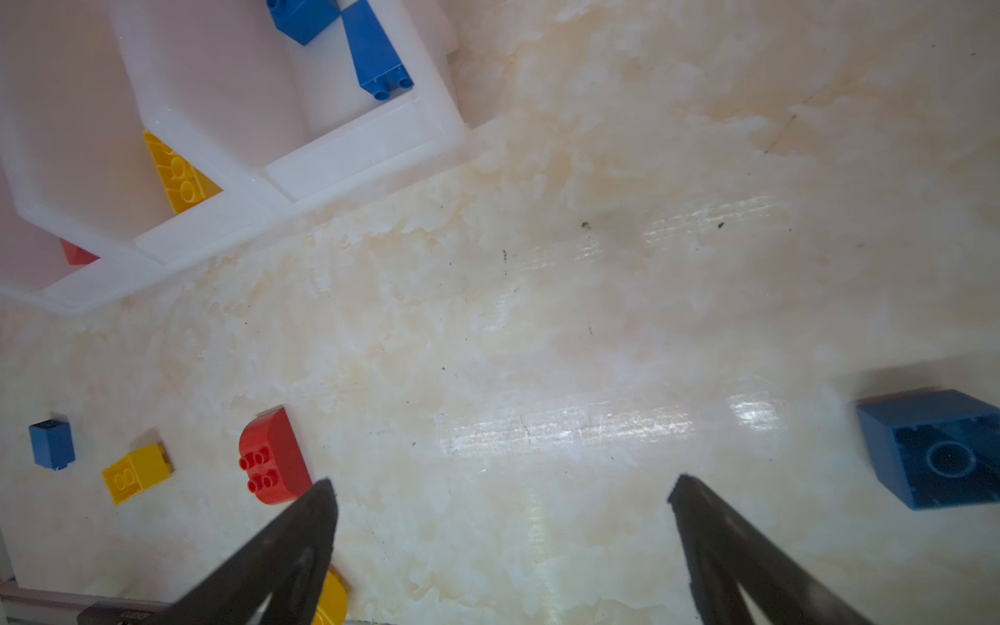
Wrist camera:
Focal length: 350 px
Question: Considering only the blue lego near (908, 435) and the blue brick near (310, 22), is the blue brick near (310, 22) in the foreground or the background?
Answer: The background.

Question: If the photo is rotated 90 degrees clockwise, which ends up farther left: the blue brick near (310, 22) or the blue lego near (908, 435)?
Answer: The blue lego.

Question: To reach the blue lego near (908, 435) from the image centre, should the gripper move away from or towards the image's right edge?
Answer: Towards.

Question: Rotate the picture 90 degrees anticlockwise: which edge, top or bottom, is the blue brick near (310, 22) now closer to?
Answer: Bottom.

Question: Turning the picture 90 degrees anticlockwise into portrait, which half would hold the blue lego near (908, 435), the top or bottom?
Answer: Top.

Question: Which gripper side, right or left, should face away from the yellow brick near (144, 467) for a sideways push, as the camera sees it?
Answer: Right.

